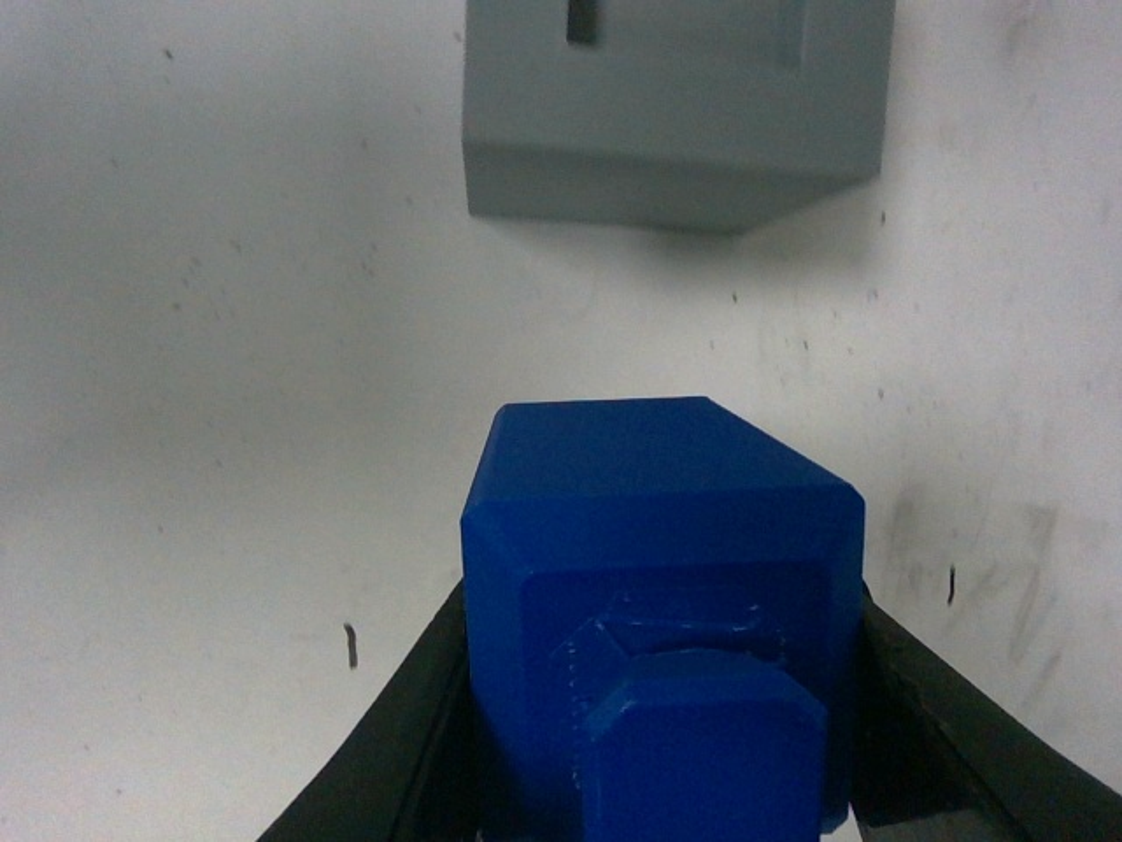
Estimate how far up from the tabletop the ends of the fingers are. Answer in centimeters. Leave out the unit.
12.7
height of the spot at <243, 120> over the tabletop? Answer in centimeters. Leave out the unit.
0.0
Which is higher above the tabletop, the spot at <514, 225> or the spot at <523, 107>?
spot at <523, 107>
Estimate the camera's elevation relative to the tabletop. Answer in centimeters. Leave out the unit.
22.3
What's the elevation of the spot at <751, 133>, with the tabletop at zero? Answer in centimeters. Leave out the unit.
7.6
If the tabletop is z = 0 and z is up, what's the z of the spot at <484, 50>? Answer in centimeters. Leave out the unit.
7.4
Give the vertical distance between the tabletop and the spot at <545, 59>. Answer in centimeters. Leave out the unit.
7.5
